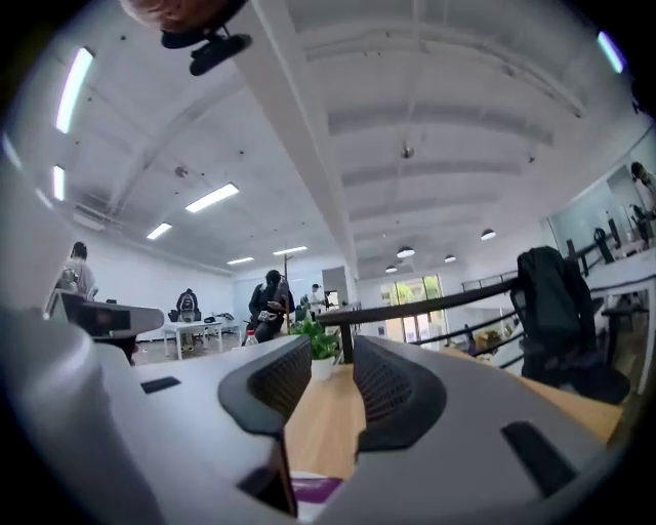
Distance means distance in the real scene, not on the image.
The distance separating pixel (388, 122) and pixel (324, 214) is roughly 1.77 m.
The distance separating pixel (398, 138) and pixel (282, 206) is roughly 2.99 m.
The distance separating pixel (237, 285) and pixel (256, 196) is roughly 4.32 m.
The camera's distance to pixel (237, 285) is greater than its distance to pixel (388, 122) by 4.13 m.
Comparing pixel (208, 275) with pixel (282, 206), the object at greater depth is pixel (208, 275).
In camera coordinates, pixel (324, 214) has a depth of 1.86 m.
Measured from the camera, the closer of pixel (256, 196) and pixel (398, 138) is pixel (398, 138).
